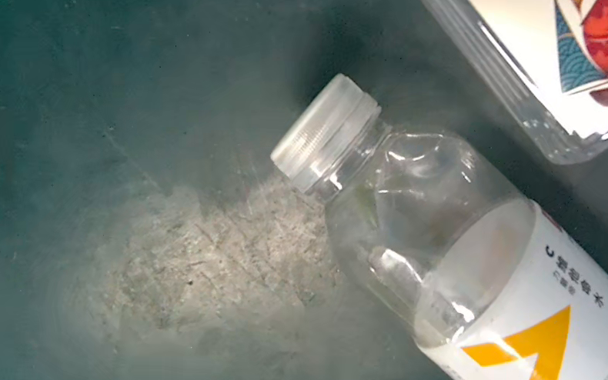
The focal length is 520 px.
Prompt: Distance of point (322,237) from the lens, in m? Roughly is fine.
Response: 0.23 meters

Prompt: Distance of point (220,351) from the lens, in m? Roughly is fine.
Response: 0.27 meters

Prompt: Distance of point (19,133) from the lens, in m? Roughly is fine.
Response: 0.24 meters

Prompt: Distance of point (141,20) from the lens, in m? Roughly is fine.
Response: 0.21 meters

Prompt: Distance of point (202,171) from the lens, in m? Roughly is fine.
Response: 0.23 meters

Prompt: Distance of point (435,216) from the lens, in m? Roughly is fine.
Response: 0.17 meters

